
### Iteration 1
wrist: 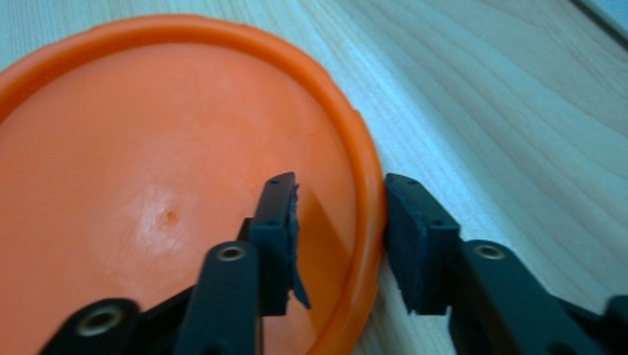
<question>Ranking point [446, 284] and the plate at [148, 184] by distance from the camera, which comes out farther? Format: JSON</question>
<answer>{"result": "plate at [148, 184]"}</answer>

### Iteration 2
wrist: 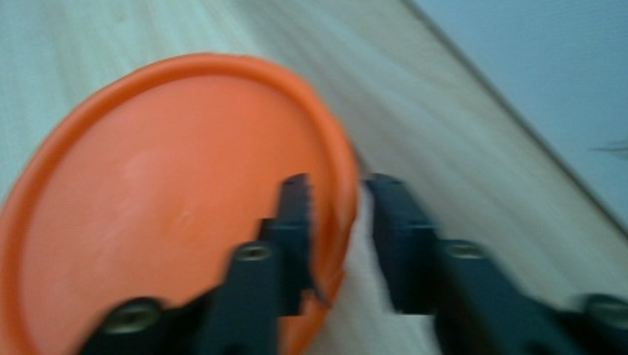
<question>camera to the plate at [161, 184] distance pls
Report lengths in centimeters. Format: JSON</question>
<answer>{"result_cm": 13.2}</answer>
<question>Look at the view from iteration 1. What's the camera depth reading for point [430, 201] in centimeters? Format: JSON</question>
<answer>{"result_cm": 7.7}</answer>
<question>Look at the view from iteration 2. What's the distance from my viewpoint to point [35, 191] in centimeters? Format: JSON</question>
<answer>{"result_cm": 13.6}</answer>
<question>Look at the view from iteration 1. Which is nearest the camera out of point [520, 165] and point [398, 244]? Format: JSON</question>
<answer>{"result": "point [398, 244]"}</answer>
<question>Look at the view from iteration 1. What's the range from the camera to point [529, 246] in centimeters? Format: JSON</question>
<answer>{"result_cm": 10.5}</answer>
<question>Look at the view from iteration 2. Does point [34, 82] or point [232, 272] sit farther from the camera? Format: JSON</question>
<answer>{"result": "point [34, 82]"}</answer>
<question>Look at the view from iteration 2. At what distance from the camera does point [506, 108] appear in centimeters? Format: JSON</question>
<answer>{"result_cm": 15.5}</answer>
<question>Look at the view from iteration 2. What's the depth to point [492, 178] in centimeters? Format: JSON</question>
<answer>{"result_cm": 14.3}</answer>
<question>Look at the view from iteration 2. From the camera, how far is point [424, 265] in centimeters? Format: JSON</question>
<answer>{"result_cm": 7.3}</answer>
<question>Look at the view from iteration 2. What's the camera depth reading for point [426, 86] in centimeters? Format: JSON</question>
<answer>{"result_cm": 16.4}</answer>
